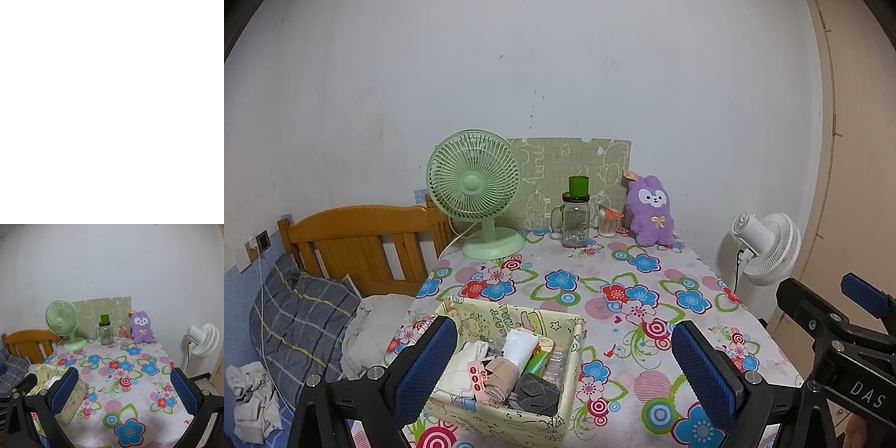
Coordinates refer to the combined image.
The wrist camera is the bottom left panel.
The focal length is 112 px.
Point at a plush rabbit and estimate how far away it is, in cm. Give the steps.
Location: (142, 327)
Edges: (130, 328), (150, 327)
Apparent size = sqrt((150 - 130)**2 + (328 - 327)**2) = 20 px
Physical size ~ 13.3 cm
Depth = focal length * physical size / apparent size = 112 * 13.3 / 20 = 74.5 cm
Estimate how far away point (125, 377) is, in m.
0.439
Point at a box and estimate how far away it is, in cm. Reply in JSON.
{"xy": [75, 400], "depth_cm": 28.6}
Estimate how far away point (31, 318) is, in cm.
73.5
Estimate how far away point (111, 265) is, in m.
0.653
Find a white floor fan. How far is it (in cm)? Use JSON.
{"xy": [203, 340], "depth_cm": 67.8}
